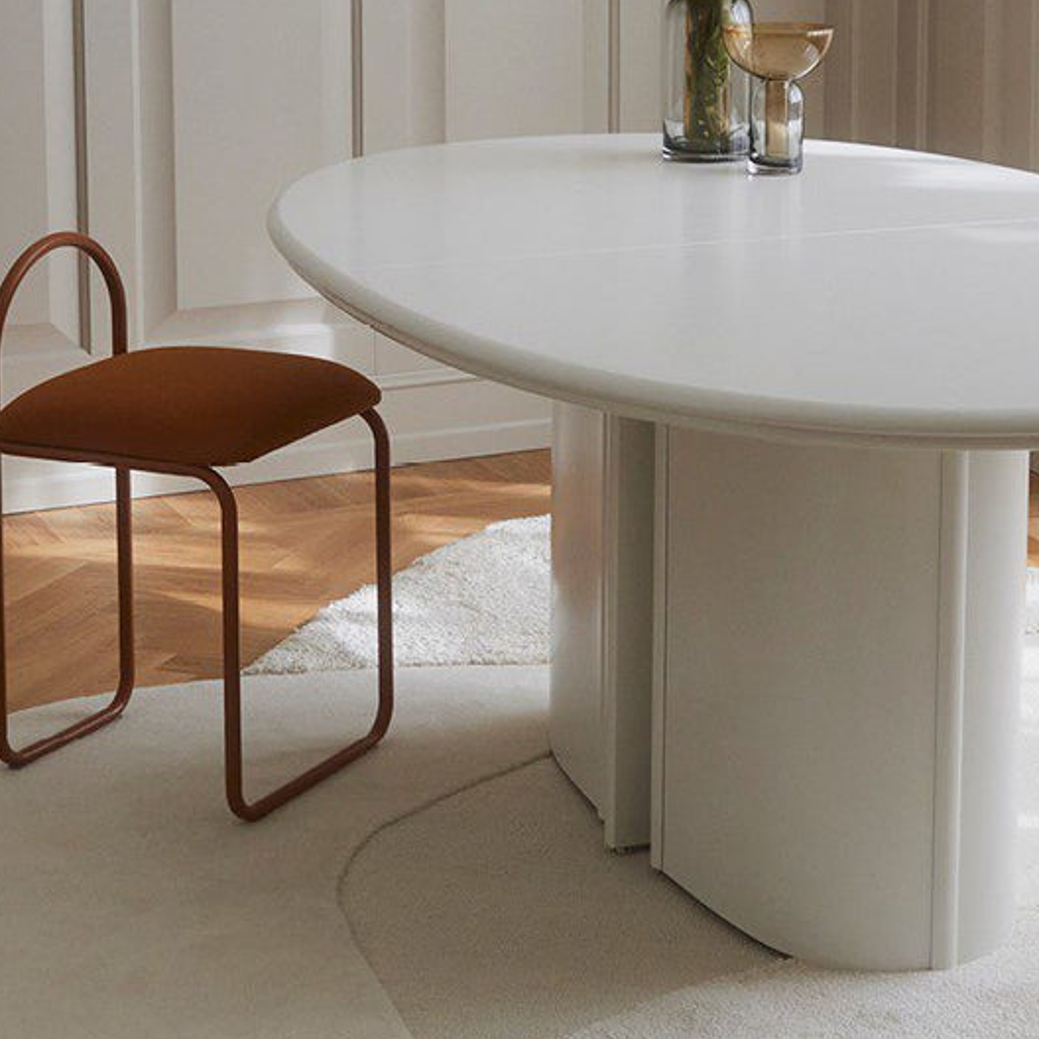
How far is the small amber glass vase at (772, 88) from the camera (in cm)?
298.4
